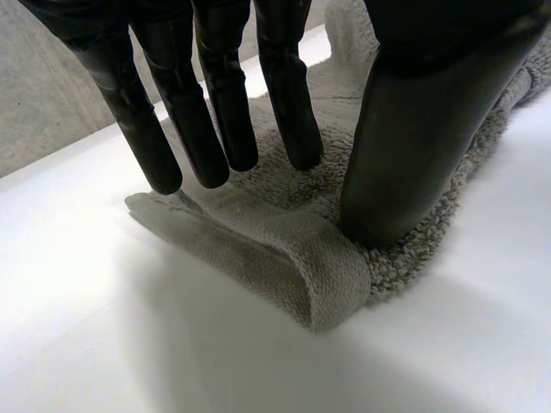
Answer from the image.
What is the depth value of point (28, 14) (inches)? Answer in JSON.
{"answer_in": 20.6}
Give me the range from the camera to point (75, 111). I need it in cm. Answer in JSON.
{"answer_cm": 58.7}
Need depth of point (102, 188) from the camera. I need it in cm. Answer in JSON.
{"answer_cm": 28.4}
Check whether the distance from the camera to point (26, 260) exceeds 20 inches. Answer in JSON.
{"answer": false}
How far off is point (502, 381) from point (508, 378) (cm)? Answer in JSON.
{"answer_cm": 0.2}
